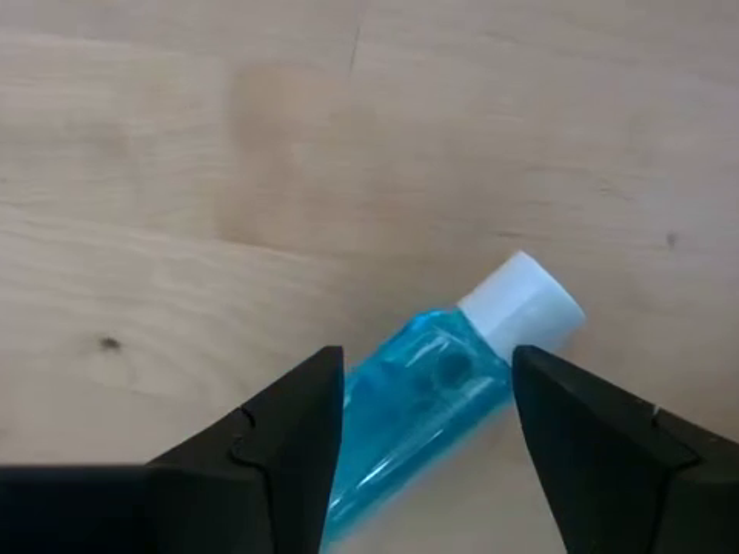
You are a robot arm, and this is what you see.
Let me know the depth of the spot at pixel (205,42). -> 12.5 cm
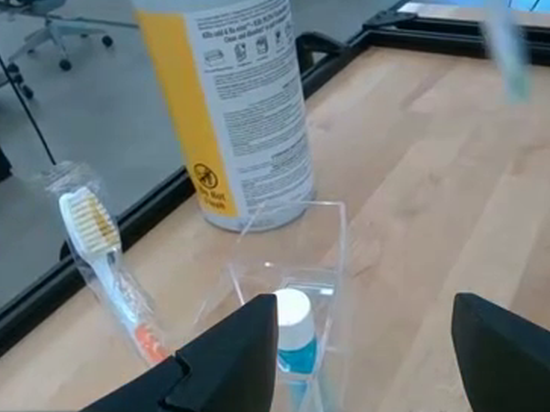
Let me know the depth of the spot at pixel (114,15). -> 389.8 cm
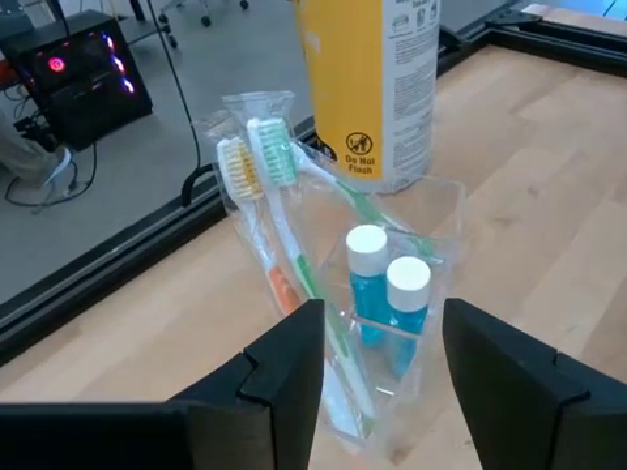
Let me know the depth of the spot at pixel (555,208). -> 36.0 cm
